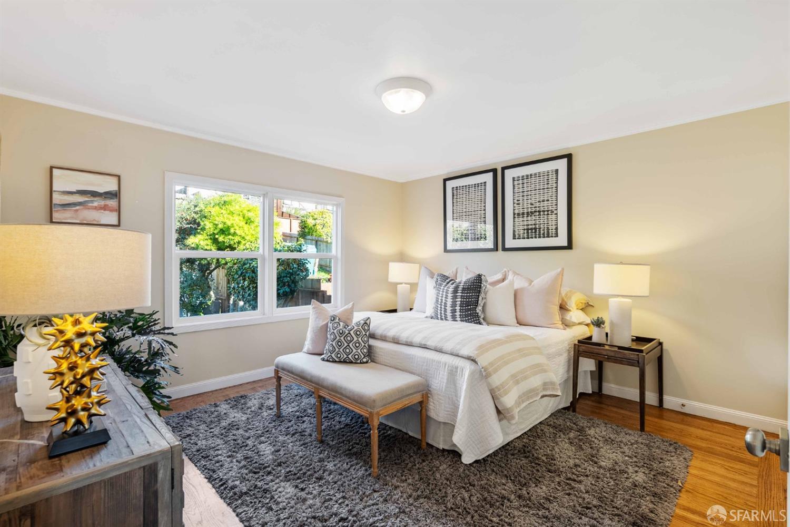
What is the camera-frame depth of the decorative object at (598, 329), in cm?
292.3
